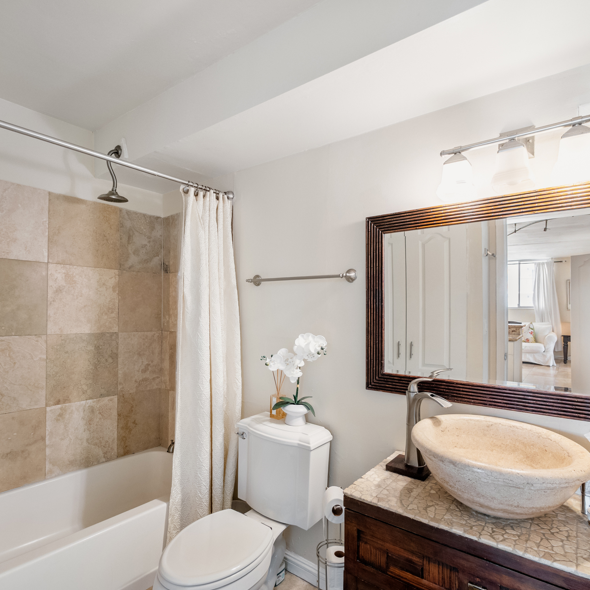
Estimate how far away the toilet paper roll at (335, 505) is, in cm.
154.1
